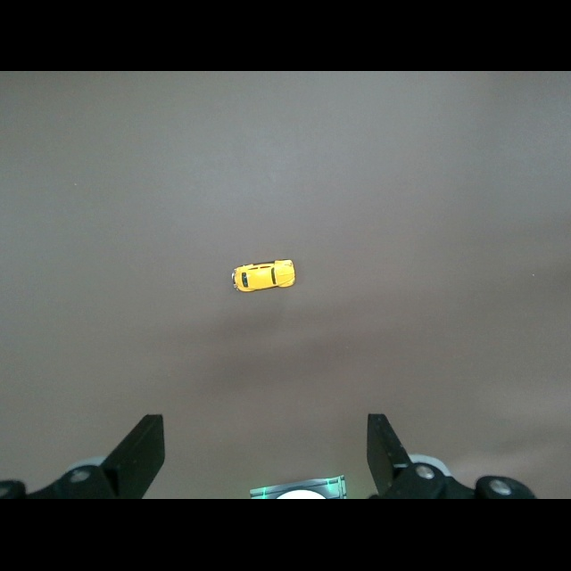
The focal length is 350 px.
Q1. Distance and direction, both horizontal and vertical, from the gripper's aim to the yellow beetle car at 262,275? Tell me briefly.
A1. 0.034m left and 0.047m up, roughly.

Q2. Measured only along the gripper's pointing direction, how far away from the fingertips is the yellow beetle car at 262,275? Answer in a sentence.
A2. I'd say 0.436m.

